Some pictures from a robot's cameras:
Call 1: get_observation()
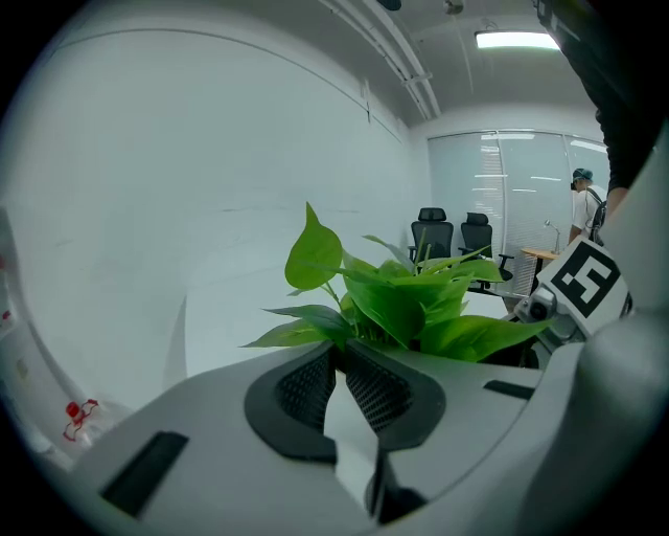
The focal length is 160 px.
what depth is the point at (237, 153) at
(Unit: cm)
54.5 centimeters
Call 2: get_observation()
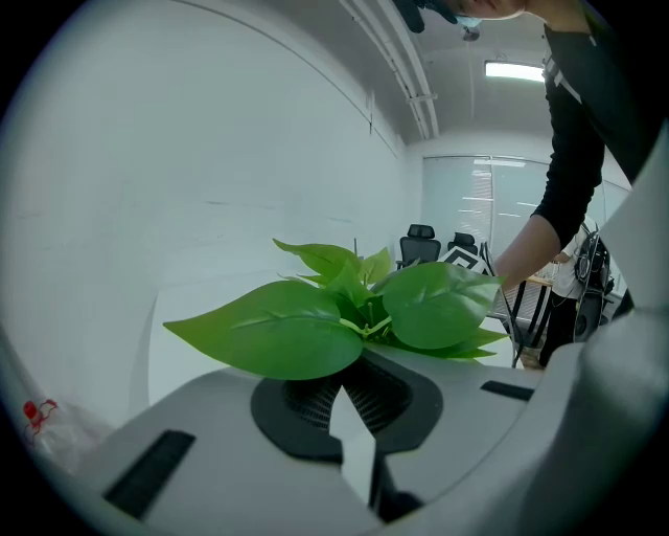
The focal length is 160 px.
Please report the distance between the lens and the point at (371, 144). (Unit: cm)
122.4 centimeters
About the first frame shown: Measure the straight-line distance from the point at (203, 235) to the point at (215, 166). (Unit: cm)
29.7 centimeters
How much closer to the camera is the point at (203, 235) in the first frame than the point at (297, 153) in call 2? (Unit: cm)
19.4 centimeters
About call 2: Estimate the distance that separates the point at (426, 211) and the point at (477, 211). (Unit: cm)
70.4 centimeters
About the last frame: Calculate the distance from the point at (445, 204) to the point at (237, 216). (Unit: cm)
236.1 centimeters
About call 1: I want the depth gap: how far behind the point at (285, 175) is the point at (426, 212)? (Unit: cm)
91.6 centimeters
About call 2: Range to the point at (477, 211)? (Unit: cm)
160.7 centimeters
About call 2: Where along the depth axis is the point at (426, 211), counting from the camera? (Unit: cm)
198.2 centimeters
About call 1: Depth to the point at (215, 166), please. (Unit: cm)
49.2 centimeters
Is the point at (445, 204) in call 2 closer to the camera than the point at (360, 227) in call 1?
nope
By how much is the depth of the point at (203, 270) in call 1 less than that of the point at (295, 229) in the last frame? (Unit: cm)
26.5 centimeters
